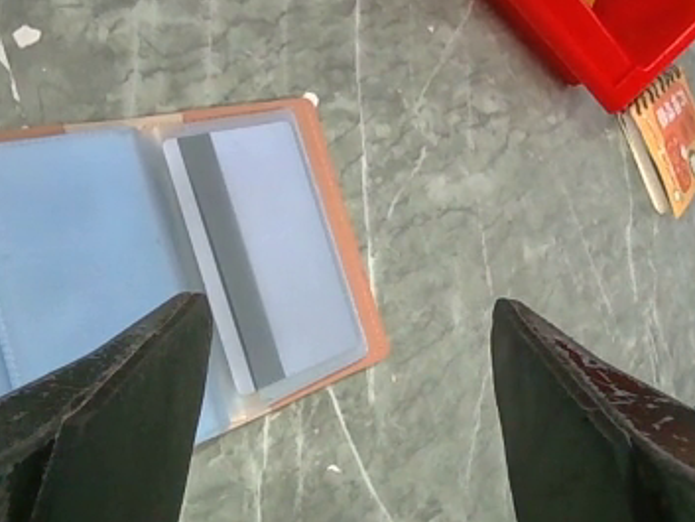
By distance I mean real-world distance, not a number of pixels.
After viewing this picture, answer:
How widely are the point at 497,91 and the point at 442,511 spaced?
21.1 cm

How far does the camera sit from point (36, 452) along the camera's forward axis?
0.078m

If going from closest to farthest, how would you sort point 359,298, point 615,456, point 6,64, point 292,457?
1. point 615,456
2. point 6,64
3. point 292,457
4. point 359,298

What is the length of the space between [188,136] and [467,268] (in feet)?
0.501

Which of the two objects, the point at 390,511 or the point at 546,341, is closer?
the point at 546,341

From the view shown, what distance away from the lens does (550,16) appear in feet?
1.279

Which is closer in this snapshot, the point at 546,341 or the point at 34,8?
the point at 546,341

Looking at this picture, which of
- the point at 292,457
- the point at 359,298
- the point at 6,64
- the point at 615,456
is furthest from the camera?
the point at 359,298

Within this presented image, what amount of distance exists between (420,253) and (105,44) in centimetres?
15.3

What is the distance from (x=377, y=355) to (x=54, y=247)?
0.422ft

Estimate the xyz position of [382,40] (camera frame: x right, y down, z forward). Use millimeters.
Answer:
(16, -100, 344)

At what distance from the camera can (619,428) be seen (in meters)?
0.086

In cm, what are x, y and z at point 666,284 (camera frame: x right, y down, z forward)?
(20.1, 1.5, 48.4)

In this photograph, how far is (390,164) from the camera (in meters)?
0.331

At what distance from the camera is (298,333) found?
265 mm

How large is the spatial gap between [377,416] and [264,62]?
14.2cm

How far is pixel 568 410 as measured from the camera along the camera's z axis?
0.094 m

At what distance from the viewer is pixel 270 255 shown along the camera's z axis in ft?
0.863

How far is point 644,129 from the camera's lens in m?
0.484

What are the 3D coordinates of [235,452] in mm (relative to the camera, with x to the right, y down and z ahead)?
(-36, 61, 252)

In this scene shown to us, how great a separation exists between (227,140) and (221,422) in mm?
93

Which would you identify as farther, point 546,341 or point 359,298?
point 359,298

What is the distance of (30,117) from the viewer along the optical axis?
227 mm
